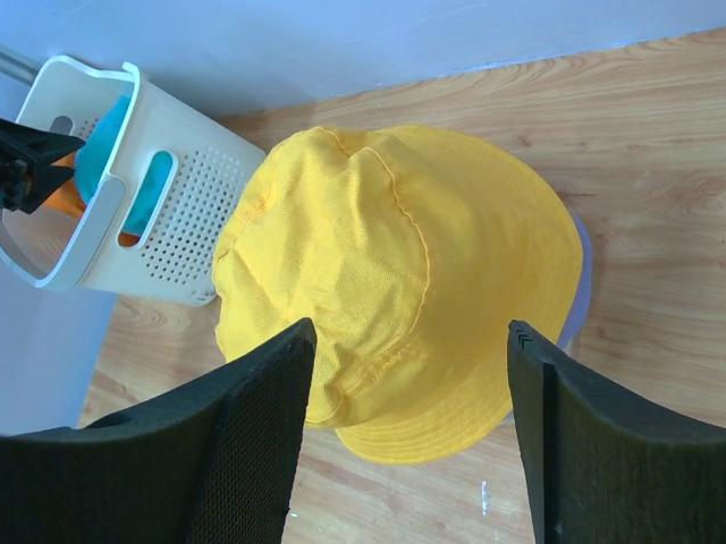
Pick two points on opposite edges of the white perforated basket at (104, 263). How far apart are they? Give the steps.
Actual span ~ 23.4 cm
Edge pixels: (110, 290), (151, 84)
Apparent span = sqrt((151 - 110)**2 + (290 - 84)**2) = 210 px
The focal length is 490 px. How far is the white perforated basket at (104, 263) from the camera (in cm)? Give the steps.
Distance from the camera = focal length * actual span / apparent span = 490 * 23.4 / 210 = 54.6 cm
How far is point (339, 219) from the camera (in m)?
0.221
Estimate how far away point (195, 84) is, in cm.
68.9
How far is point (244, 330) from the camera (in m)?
0.243
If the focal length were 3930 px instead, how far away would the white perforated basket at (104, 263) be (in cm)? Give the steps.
Distance from the camera = focal length * actual span / apparent span = 3930 * 23.4 / 210 = 437.9 cm
